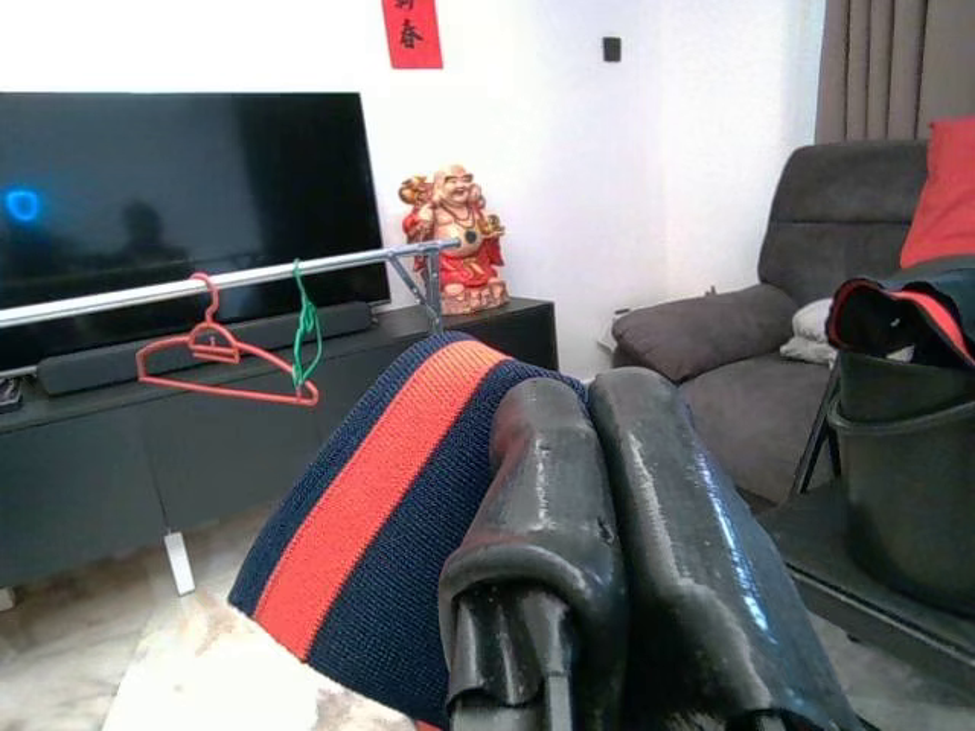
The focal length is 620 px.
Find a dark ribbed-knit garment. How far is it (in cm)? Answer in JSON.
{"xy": [340, 571], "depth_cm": 10.0}
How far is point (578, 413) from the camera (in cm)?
8.5
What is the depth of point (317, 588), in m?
0.10
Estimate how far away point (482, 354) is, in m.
0.11
